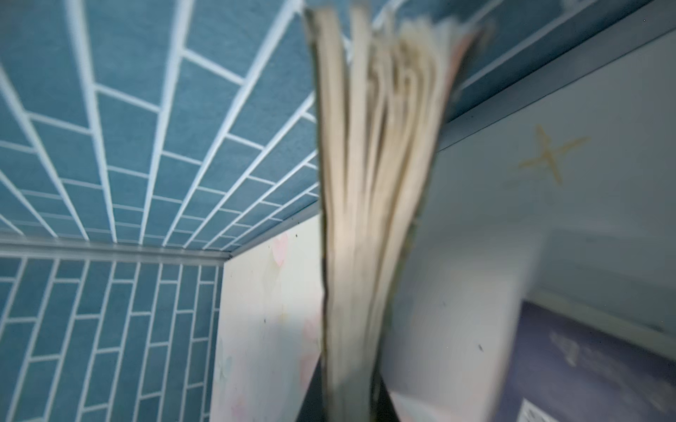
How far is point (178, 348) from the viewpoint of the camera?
21.23 inches

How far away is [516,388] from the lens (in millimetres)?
121

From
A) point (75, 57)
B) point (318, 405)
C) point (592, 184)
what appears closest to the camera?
point (318, 405)

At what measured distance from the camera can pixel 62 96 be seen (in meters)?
0.161

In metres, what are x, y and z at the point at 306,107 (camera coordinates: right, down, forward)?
(-0.024, -0.076, 0.177)

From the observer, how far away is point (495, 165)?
0.497 ft

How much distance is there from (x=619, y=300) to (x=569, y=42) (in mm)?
129

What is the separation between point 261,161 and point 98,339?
53.1 cm

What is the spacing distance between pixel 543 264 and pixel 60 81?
11.86 inches

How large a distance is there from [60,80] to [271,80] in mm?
132

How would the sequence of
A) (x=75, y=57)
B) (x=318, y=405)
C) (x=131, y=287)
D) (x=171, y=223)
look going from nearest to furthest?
(x=318, y=405) < (x=75, y=57) < (x=171, y=223) < (x=131, y=287)

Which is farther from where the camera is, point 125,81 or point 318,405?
point 125,81

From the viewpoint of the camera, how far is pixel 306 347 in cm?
27.3

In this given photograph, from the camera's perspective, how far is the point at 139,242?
49.1cm

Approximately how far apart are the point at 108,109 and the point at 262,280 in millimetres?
288

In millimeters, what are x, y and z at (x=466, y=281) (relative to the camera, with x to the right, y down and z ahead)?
(81, 39, 151)

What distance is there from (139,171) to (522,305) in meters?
0.347

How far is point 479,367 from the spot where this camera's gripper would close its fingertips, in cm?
9.6

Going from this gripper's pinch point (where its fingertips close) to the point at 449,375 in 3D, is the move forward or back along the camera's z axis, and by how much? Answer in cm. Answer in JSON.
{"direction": "forward", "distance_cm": 5.3}

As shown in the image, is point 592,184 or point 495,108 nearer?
point 592,184

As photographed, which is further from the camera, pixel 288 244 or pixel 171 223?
pixel 171 223

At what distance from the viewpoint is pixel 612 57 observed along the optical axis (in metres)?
0.120

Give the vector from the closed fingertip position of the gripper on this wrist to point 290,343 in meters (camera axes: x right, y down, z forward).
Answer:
(-0.062, 0.100, 0.205)

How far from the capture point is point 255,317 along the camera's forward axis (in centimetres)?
39.6

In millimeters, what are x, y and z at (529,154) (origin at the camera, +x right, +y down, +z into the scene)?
(111, -34, 139)

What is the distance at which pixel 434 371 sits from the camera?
15.6 centimetres

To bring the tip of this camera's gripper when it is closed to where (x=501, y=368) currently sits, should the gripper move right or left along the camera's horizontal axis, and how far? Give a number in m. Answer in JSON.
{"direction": "right", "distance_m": 0.087}
